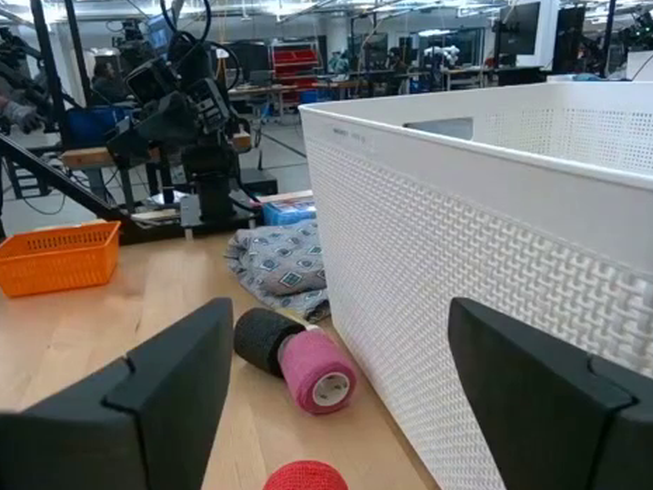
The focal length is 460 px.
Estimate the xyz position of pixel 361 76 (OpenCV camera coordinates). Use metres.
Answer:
(0.328, -1.597, 4.328)

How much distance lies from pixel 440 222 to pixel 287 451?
206 mm

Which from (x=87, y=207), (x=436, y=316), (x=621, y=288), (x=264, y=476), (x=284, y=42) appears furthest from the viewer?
(x=284, y=42)

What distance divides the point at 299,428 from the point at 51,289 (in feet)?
1.398

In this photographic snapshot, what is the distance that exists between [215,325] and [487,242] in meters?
0.122

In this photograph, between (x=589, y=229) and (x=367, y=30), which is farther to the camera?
(x=367, y=30)

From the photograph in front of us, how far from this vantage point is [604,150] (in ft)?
1.479

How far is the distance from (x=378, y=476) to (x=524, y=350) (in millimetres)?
254

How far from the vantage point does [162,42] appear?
2.136ft

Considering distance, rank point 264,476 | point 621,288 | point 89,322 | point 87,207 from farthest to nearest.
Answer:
point 87,207
point 89,322
point 264,476
point 621,288

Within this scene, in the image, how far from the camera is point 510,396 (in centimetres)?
8.4

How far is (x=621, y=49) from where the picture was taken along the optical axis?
330.7 centimetres

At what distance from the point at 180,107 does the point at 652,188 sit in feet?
1.781

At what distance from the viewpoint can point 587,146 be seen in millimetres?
466

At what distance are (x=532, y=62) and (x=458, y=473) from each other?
12.408ft

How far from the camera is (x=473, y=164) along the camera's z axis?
0.173m

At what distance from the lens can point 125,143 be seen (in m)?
0.584

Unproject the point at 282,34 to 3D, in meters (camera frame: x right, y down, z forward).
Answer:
(-0.446, -2.141, 4.597)

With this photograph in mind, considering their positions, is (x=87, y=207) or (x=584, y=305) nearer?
(x=584, y=305)

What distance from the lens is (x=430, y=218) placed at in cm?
21.6

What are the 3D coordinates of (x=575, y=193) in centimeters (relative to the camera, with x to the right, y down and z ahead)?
(7.0, -1.5, 13.1)

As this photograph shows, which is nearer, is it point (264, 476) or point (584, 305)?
point (584, 305)

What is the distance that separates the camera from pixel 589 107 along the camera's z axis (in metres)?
0.461
